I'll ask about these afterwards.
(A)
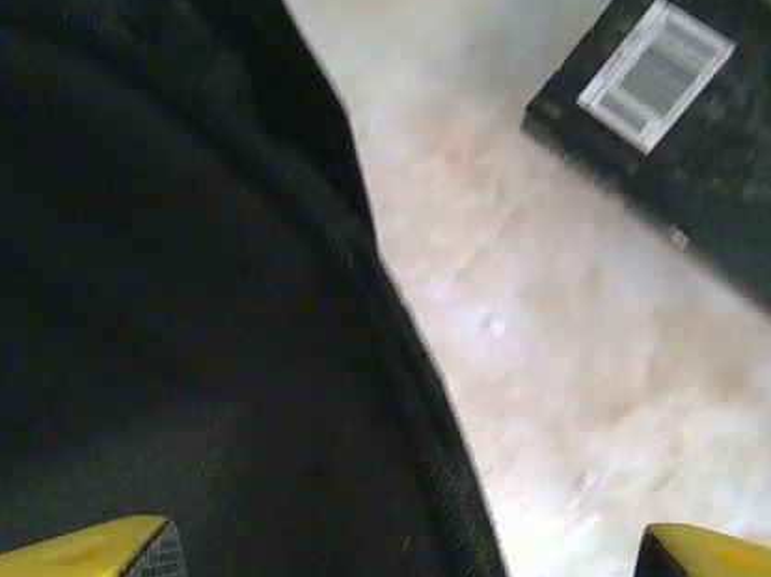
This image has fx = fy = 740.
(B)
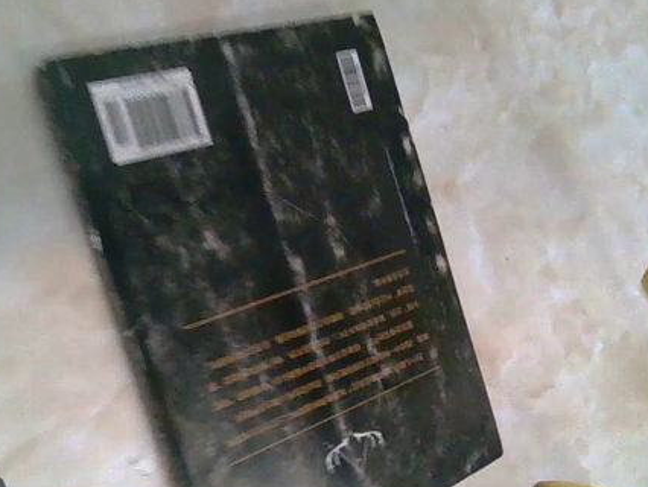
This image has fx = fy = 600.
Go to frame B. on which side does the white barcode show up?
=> left
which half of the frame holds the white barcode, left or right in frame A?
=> right
